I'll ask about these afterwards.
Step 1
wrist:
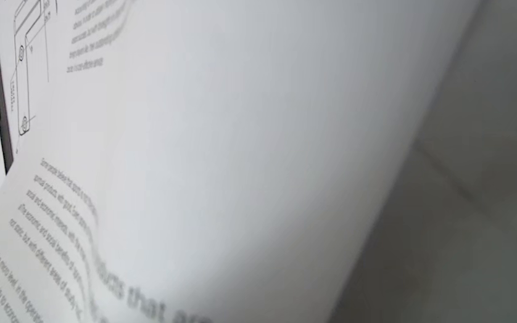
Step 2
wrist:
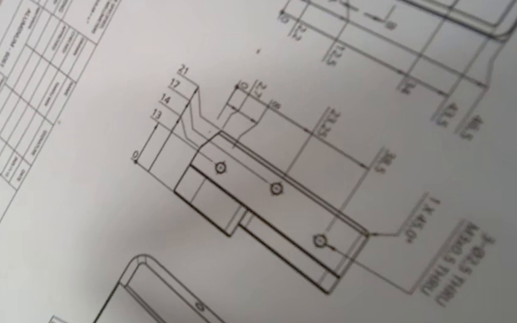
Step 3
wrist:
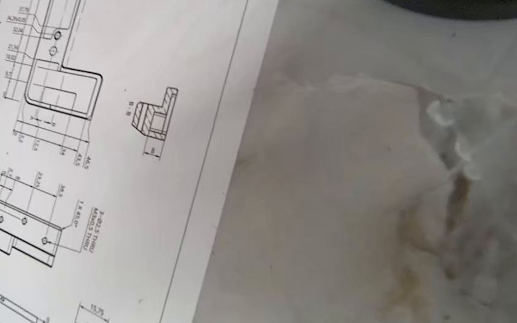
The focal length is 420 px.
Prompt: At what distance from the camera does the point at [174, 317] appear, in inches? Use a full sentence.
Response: The point at [174, 317] appears at a camera distance of 6 in.

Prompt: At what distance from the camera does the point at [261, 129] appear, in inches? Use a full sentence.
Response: The estimated depth of the point at [261, 129] from the camera is 6 in.

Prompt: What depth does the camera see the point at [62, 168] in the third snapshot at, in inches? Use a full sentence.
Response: From the look of it, the point at [62, 168] in the third snapshot is 7 in from the camera.

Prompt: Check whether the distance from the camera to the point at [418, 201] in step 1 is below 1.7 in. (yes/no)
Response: no

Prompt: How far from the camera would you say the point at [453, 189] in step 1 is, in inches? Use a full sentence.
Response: From where the picture was taken, the point at [453, 189] in step 1 is about 3 in away.

